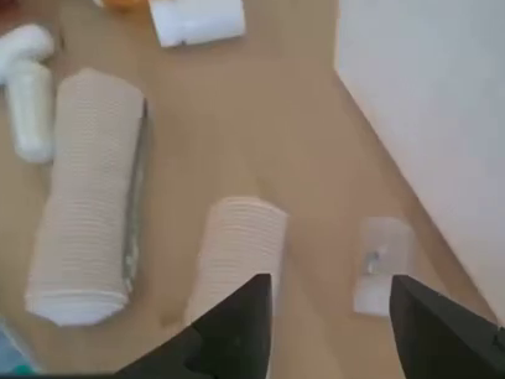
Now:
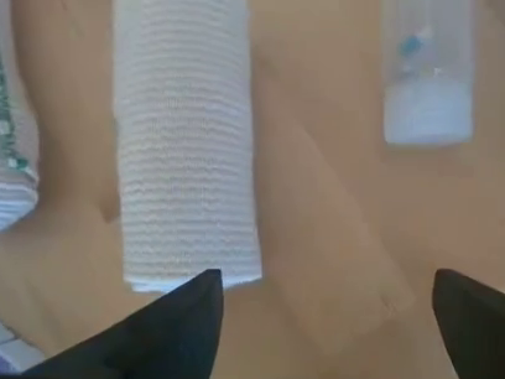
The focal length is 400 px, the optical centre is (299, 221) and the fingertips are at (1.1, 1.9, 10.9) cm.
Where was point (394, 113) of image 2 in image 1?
[359, 295]
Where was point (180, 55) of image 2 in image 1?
[248, 239]
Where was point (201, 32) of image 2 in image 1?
[261, 230]
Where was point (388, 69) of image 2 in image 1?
[359, 266]
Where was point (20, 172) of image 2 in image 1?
[126, 287]
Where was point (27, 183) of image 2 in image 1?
[125, 294]
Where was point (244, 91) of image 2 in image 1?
[277, 266]
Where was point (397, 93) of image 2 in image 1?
[363, 283]
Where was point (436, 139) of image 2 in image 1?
[382, 314]
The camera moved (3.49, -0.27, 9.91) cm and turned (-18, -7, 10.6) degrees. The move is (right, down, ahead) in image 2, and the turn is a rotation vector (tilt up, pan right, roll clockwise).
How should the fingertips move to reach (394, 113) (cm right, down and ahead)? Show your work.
Match in image 1: (359, 295)
Lens distortion: small
With the camera's turn undone = (359, 295) rotated by (18, 7, -10.6) degrees = (411, 152)
Parallax in y = 152 - 113 = 39 px
Pixels from centre = 152 - 221 = -69 px
Depth = (focal length * move down - pixels from centre * move ahead) / parallax = (400 * (-0.27) - (-69) * 9.91) / 39 = (-108 - (-683.79)) / 39 = 575.79 / 39 = 14.8 cm
Right of the camera = (x - centre x) * depth / focal length = (394 - 299) * 14.8 / 400 = 3.5 cm
Down from the camera = (y - centre y) * depth / focal length = (113 - 221) * 14.8 / 400 = -4.0 cm
Offset = (right, down, depth) - fingertips = (3.5, -4.0, 14.8) - (1.1, 1.9, 10.9) = (2.4, -5.9, 3.9) cm
Would the fingertips close on that exact spot? no
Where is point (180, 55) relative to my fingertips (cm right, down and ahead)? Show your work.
Match in image 1: (248, 239)
Lens distortion: small
With the camera's turn undone = (248, 239) rotated by (18, 7, -10.6) degrees = (289, 116)
Parallax in x = 289 - 180 = 109 px
Pixels from centre = 289 - 299 = -10 px
Depth = (focal length * move right - pixels from centre * move ahead) / parallax = (400 * 3.49 - (-10) * 9.91) / 109 = (1396 - (-99.1)) / 109 = 1495.1 / 109 = 13.7 cm
Right of the camera = (x - centre x) * depth / focal length = (180 - 299) * 13.7 / 400 = -4.1 cm
Down from the camera = (y - centre y) * depth / focal length = (55 - 221) * 13.7 / 400 = -5.7 cm
Offset = (right, down, depth) - fingertips = (-4.1, -5.7, 13.7) - (1.1, 1.9, 10.9) = (-5.2, -7.6, 2.8) cm
Would the fingertips close on that exact spot? no
